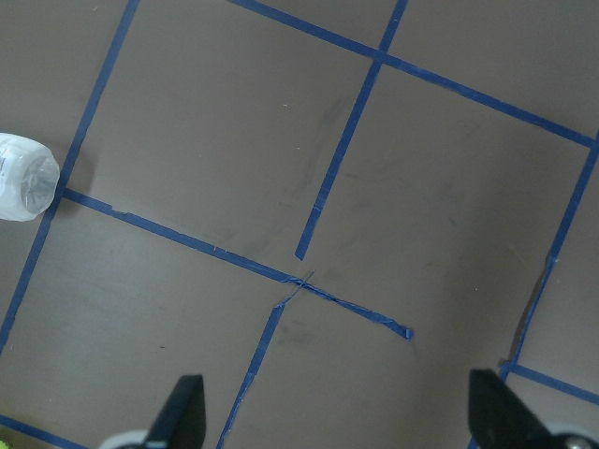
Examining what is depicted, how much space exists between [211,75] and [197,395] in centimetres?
35.8

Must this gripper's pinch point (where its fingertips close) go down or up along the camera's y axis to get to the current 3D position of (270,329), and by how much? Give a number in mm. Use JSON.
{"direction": "down", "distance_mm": 46}

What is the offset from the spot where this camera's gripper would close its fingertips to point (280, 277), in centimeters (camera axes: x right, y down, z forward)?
(-3.3, -0.6, 27.4)

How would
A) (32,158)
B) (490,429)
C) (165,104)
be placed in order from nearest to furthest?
(490,429)
(32,158)
(165,104)

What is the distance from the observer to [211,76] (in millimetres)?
426

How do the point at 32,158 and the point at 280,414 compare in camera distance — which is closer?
the point at 32,158

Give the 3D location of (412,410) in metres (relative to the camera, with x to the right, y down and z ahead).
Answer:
(0.113, 0.187, 0.441)

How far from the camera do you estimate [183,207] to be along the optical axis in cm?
43.0

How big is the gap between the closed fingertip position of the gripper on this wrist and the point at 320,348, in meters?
0.28

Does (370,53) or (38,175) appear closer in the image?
(38,175)

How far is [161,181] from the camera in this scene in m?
0.43

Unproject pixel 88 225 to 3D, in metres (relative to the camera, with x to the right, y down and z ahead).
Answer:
(-0.210, 0.000, 0.429)

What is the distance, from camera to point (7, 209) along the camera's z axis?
1.209 ft

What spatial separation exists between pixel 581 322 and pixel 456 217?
168 mm

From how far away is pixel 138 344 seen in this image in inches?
17.08

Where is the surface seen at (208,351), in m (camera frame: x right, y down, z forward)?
(-0.093, 0.126, 0.435)

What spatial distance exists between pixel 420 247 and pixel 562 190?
0.15 metres

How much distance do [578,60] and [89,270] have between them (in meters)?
0.53

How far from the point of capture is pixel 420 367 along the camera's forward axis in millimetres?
439

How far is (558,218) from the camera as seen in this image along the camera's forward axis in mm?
436

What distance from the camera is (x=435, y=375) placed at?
440 millimetres

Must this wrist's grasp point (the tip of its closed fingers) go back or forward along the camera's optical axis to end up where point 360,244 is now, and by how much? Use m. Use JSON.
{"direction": "forward", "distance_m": 0.274}

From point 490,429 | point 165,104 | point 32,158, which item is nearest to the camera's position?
point 490,429

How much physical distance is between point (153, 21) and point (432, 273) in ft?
1.22

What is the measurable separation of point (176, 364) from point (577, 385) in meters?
0.41

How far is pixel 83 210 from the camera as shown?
42.9cm

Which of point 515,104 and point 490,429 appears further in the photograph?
point 515,104
